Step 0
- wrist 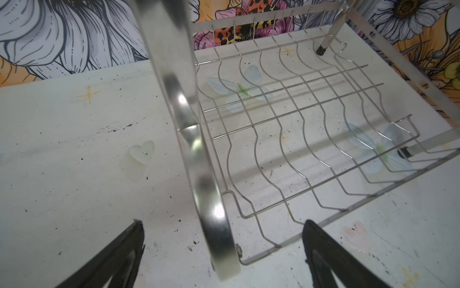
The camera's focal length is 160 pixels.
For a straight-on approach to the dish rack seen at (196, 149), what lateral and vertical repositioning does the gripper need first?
The offset is 13 mm to the left and 51 mm up.
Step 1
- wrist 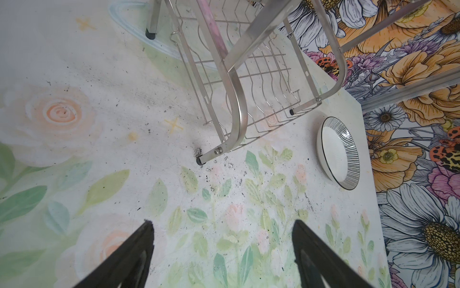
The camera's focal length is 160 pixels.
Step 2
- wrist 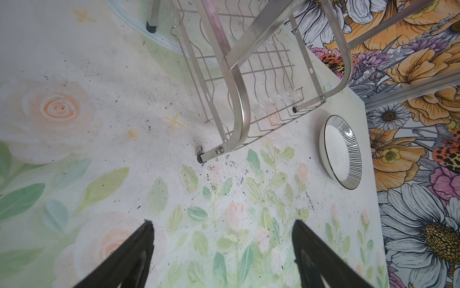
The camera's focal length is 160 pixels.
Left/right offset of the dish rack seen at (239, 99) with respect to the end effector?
Roughly 13 mm to the right for the dish rack seen at (239, 99).
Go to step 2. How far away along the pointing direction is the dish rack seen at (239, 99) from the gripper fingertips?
Roughly 83 mm ahead of the tips.
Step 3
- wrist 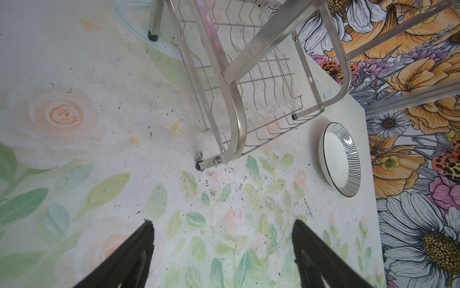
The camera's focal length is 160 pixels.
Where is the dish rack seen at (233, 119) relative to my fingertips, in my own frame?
8 mm to the right, 34 mm up and 84 mm forward.
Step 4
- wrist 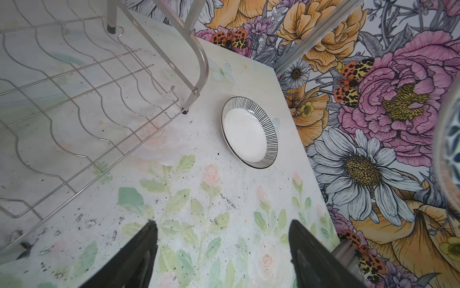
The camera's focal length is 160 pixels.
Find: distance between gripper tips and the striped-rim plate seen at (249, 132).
Roughly 406 mm.
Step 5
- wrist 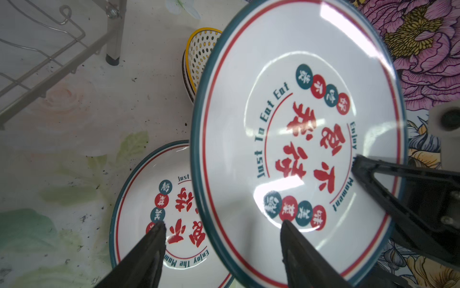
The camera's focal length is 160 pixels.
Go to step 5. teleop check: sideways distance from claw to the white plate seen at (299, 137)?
My estimate is 58 mm to the right.
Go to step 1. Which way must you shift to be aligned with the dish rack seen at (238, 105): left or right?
Hmm, right.
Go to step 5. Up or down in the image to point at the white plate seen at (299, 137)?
Camera frame says up.
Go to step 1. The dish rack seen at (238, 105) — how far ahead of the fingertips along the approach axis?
About 88 mm along the axis.
